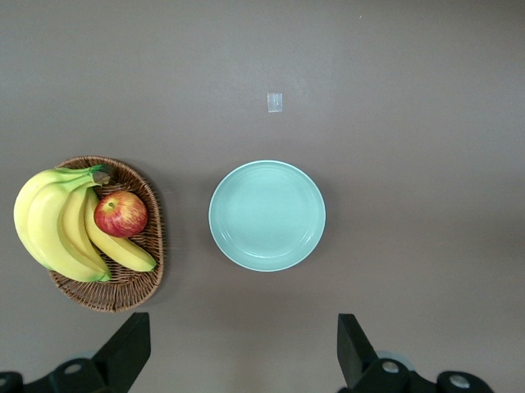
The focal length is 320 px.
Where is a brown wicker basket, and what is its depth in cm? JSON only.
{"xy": [122, 295], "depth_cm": 57.9}
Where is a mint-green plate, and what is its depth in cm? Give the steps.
Pixel: (267, 214)
Opposite edges: (208, 216), (326, 216)
Apparent span = 326 - 208 = 118 px
True span: about 19.9 cm
Distance from the camera = focal length * true span / apparent span = 320 * 19.9 / 118 = 54.0 cm
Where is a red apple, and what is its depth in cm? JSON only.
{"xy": [120, 213], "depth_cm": 48.4}
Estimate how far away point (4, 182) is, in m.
0.546
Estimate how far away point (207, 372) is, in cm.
64.0
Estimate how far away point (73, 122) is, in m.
0.524
